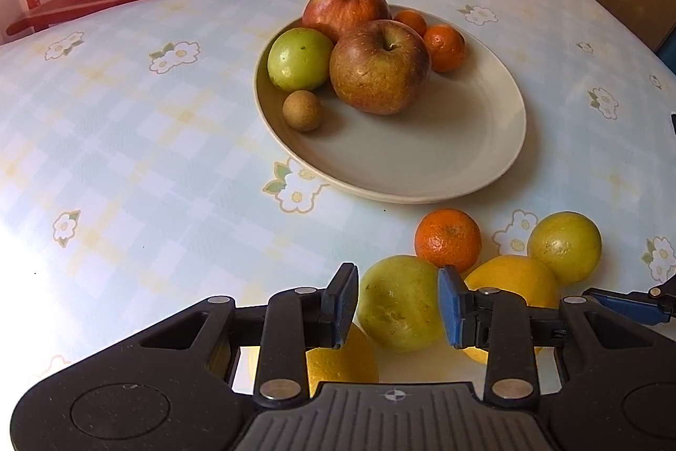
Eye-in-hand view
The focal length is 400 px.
The plate at pixel (449, 145) won't move. To reach it, does the red-brown apple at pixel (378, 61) go up or down in the image? down
In this gripper camera view, is the red-brown apple too wide to fit between fingers that open to 0.03 metres? yes
